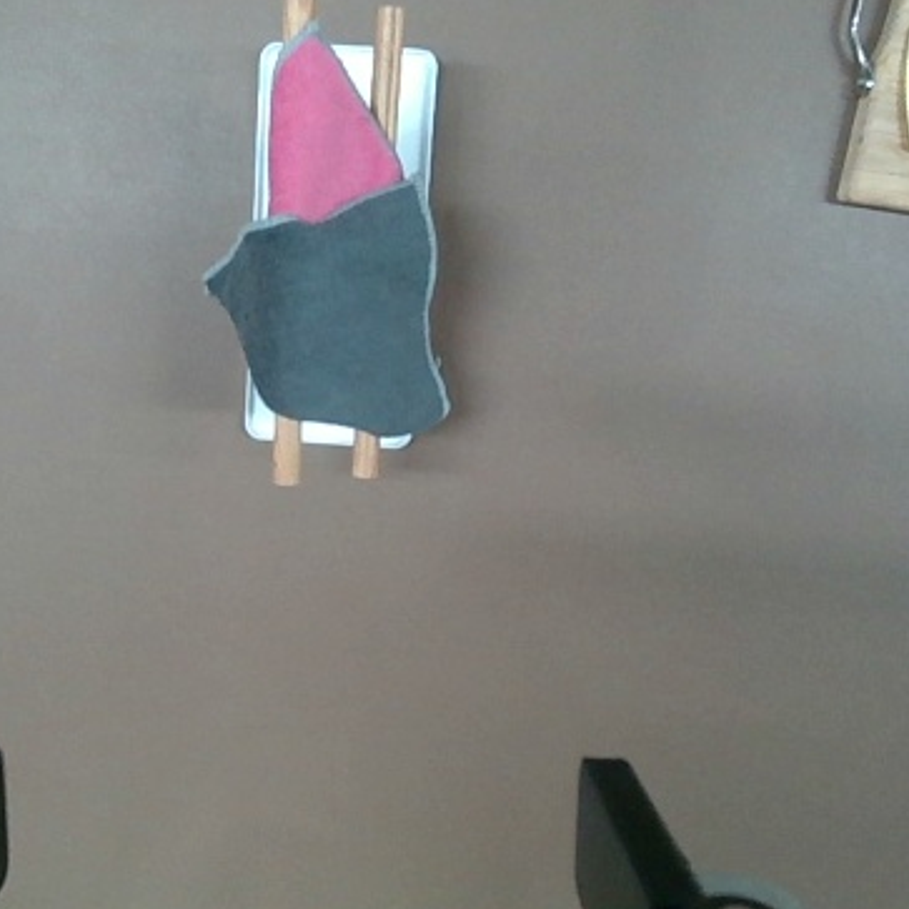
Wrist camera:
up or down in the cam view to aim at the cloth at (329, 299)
Up.
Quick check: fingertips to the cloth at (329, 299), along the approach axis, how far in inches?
13.1 inches.
